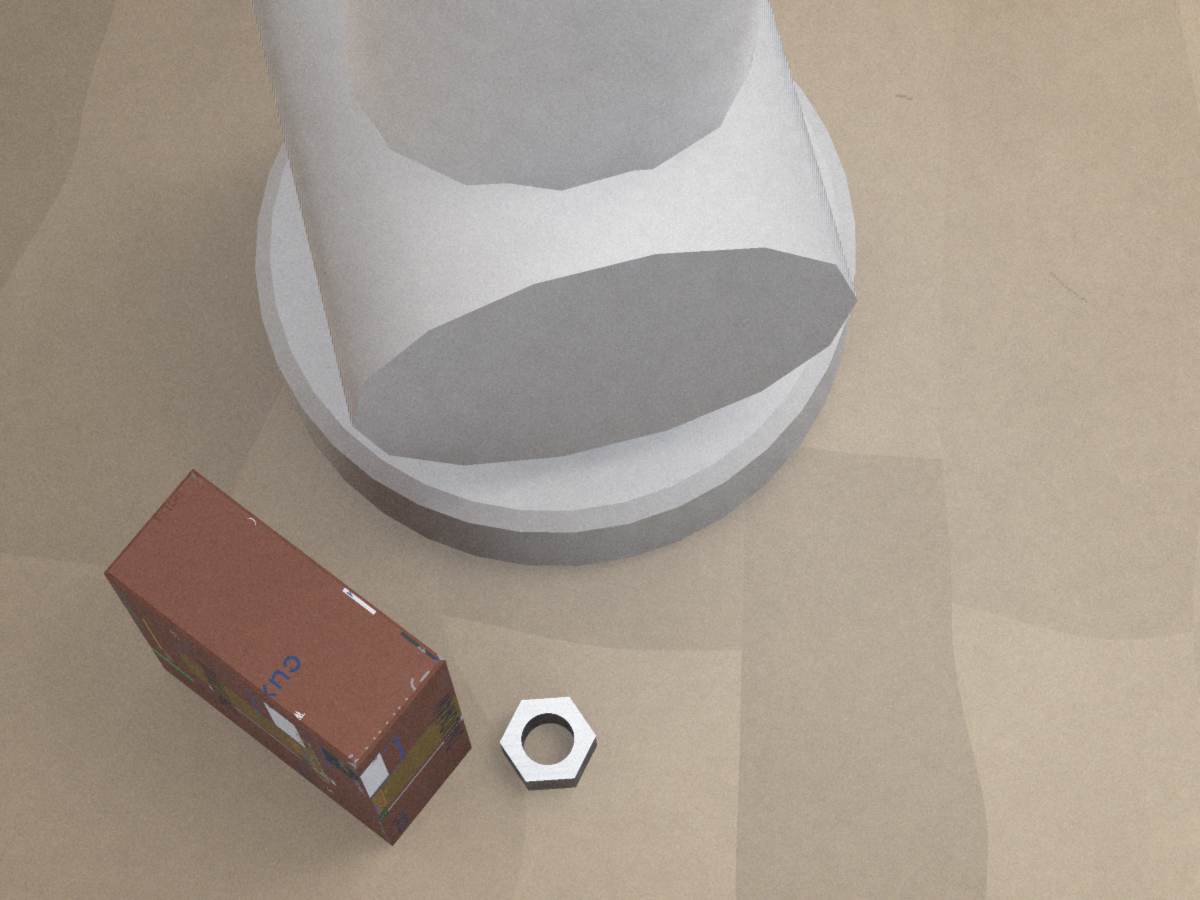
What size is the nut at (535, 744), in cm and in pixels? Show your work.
Physical span ≈ 2.2 cm
Edges: (501, 747), (595, 740)
Apparent span = sqrt((595 - 501)^2 + (747 - 740)^2) = 94 px
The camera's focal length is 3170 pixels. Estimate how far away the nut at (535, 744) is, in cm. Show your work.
Distance from the camera = focal length * physical span / apparent span = 3170 * 2.2 / 94 = 74.2 cm
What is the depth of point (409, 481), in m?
0.73
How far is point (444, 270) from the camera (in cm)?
62.0
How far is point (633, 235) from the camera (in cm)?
61.2
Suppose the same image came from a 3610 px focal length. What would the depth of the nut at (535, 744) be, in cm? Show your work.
Distance from the camera = focal length * physical span / apparent span = 3610 * 2.2 / 94 = 84.5 cm
